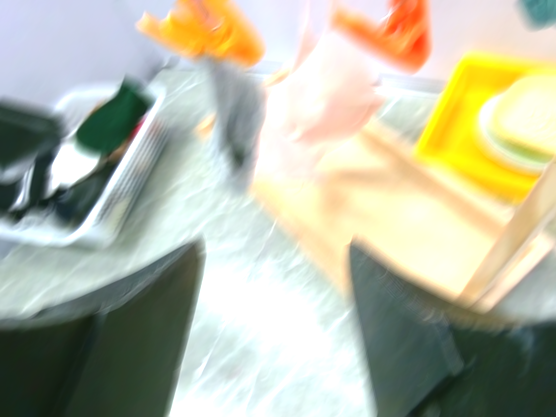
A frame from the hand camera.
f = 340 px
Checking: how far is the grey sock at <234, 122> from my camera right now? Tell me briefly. It's 25.6 cm away.
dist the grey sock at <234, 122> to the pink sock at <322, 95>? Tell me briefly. Straight line: 22.6 cm.
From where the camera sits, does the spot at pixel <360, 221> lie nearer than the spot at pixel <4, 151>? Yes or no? no
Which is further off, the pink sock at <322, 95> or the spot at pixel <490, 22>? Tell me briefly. Probably the spot at pixel <490, 22>.
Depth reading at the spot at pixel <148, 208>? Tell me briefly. I'd estimate 66.7 cm.
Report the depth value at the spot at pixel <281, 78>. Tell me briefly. Roughly 71.3 cm.
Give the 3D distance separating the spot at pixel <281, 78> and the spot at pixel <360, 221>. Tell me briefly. About 36.1 cm, straight-line.
